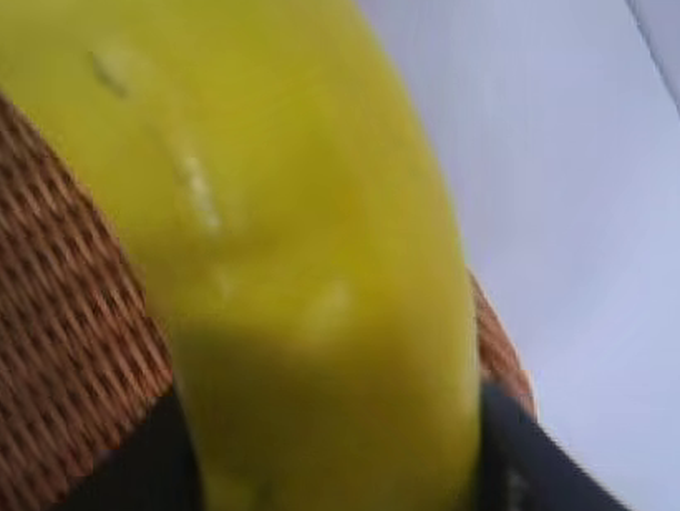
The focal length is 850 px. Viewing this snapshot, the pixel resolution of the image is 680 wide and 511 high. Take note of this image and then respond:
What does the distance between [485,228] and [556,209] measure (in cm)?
3.2

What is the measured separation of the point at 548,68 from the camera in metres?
0.337

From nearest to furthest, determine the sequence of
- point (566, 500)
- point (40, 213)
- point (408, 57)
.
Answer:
point (566, 500), point (40, 213), point (408, 57)

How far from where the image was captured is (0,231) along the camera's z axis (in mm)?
250

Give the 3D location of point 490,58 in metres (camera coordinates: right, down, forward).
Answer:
(0.059, -0.077, 0.330)

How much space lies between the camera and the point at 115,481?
90 mm

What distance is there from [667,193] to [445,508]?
0.287 metres

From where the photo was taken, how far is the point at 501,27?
0.332 metres

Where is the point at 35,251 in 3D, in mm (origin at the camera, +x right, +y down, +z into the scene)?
(-90, -1, 253)

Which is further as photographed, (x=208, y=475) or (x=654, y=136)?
(x=654, y=136)

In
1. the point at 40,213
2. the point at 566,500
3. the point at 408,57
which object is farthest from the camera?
the point at 408,57

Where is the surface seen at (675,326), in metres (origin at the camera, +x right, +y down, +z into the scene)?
(0.137, 0.029, 0.352)

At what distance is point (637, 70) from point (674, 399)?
13.5 centimetres

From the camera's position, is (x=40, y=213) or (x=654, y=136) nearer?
(x=40, y=213)

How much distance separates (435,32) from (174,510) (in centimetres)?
26.3

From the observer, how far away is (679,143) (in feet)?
1.154

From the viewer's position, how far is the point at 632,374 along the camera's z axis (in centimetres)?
34.7

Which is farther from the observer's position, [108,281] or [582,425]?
[582,425]

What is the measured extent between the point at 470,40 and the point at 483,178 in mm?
54

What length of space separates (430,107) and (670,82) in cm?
10.4

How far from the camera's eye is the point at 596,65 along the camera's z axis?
0.343m

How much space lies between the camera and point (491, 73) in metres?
0.330

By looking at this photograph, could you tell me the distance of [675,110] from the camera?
352mm
